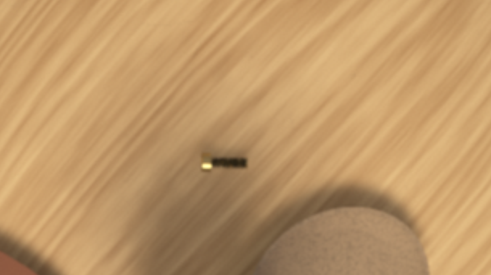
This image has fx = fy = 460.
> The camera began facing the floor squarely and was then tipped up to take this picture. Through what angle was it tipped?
9°
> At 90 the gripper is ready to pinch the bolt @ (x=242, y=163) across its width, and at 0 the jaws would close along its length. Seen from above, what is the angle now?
2°
